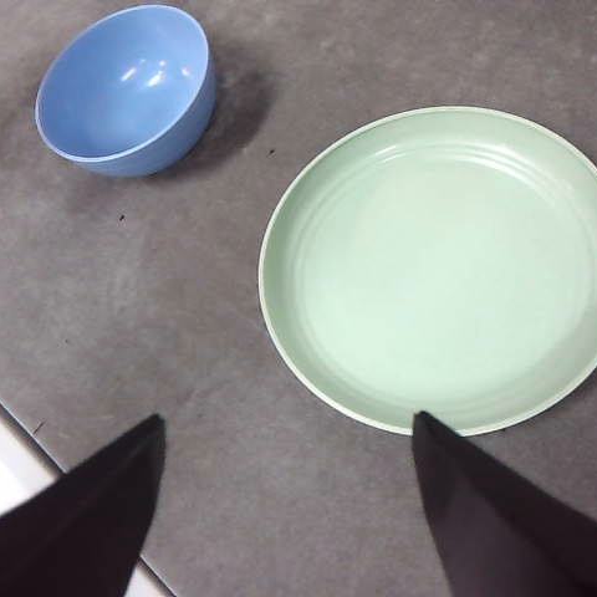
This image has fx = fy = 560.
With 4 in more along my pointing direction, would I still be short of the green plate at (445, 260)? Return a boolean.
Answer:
True
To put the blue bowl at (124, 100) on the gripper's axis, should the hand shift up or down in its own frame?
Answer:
In the gripper's frame, pointing straight at the blue bowl at (124, 100) requires the gripper to move up.
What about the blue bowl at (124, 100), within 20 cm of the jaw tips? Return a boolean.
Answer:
False
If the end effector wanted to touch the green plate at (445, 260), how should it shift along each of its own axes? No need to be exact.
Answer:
In the gripper's own frame, the offset from the fingertips to the green plate at (445, 260) is 9 cm right, 3 cm down and 21 cm forward.
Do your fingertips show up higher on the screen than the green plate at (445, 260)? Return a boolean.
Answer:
False.
